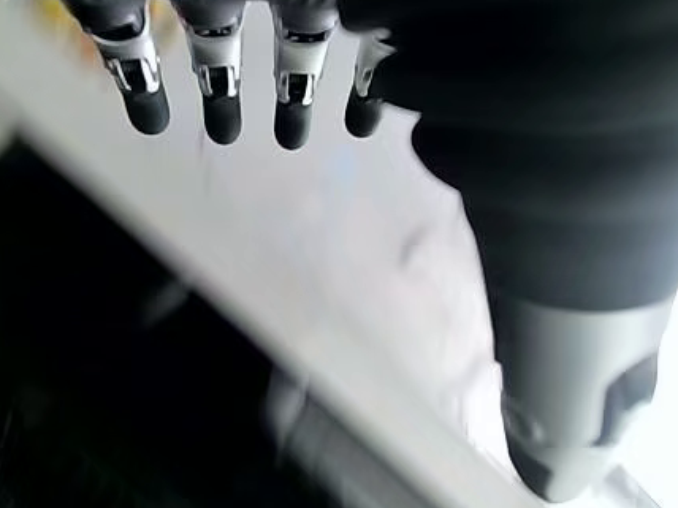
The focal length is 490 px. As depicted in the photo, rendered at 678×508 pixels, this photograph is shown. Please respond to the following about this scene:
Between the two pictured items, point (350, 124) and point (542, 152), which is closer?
point (542, 152)

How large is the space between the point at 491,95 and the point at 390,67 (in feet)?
0.05

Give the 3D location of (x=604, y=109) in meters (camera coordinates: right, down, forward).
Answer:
(0.028, -0.015, 0.055)

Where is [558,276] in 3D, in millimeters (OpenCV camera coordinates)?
(30, 3, 72)

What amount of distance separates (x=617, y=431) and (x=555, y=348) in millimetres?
25

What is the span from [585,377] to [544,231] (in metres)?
0.03

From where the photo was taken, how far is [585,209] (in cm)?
6.3

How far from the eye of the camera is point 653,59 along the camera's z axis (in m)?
0.05

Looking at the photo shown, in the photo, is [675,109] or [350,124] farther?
[350,124]

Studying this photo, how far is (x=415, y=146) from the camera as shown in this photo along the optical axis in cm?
7.3

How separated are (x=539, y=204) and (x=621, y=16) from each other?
0.89 inches

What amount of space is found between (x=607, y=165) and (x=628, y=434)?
0.06m

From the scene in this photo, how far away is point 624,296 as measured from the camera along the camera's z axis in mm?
73

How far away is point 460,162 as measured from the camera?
0.07 metres

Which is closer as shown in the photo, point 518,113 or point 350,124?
point 518,113

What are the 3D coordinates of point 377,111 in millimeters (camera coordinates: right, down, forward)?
(12, -48, 166)

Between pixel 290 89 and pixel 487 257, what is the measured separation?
4.08 inches

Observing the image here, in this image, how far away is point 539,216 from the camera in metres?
0.07

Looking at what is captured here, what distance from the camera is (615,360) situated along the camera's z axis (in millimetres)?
82

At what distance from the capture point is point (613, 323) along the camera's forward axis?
0.08m

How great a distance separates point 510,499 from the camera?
0.29 metres
